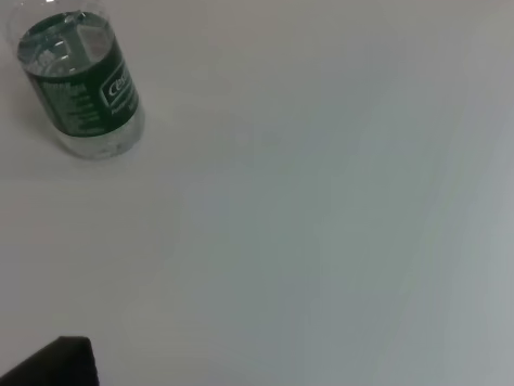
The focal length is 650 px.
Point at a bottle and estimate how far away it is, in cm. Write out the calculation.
Location: (59, 31)
Edge pixels: (26, 73), (115, 38)
Size in the image = sqrt((115 - 26)**2 + (73 - 38)**2) = 96 px
Physical size ~ 5.5 cm
Depth = focal length * physical size / size in the image = 650 * 5.5 / 96 = 37.2 cm
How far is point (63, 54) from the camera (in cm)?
37.8
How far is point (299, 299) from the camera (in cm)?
38.2
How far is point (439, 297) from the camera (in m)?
0.384
